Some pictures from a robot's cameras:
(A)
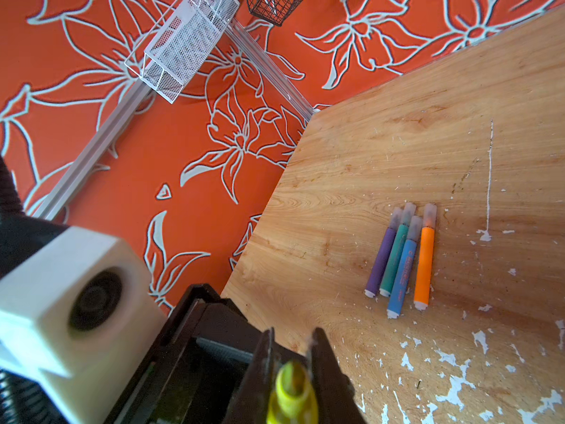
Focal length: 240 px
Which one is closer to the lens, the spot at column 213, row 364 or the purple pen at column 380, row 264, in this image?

spot at column 213, row 364

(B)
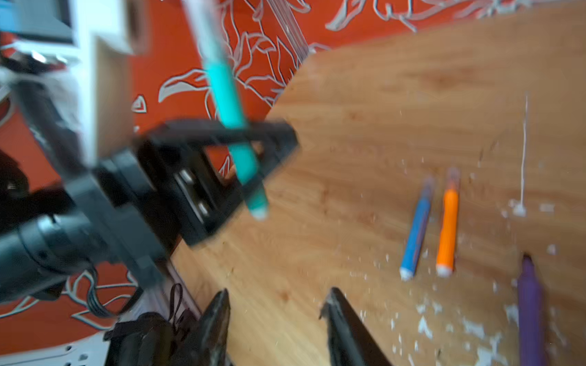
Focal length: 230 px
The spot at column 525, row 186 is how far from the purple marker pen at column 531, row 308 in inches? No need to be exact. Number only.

5

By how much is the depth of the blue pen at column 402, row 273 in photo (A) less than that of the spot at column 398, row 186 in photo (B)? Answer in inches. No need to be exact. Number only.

2

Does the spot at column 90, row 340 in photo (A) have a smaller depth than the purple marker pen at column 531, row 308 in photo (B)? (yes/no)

Yes

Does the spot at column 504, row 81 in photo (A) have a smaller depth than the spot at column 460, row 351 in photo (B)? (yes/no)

No

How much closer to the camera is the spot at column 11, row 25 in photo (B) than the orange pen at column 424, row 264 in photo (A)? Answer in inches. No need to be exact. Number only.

8

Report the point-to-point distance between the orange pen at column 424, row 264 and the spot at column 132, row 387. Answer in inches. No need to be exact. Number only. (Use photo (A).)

12

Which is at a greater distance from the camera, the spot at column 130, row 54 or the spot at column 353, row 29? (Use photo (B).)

spot at column 353, row 29

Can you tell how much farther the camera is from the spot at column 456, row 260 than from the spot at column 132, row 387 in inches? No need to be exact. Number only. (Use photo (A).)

6

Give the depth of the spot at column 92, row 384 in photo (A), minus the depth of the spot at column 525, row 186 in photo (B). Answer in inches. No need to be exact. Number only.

-7

